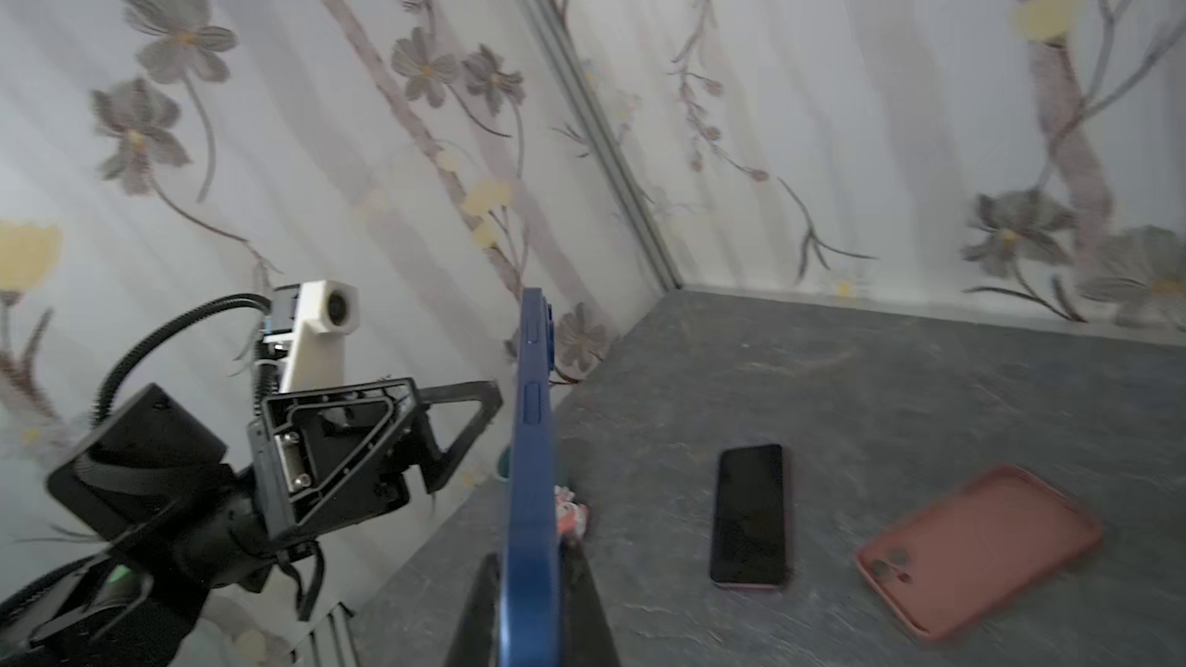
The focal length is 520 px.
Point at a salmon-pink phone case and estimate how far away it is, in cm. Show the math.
Pixel: (985, 545)
Edge pixels: (887, 603), (1065, 496)
Size in the image = √((1065 - 887)² + (603 - 496)²) = 208 px
Real size ≈ 15.2 cm
Distance = focal length · real size / size in the image = 520 · 15.2 / 208 = 38.0 cm
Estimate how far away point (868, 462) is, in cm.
49.8
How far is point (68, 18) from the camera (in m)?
0.558
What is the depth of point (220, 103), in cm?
63.4
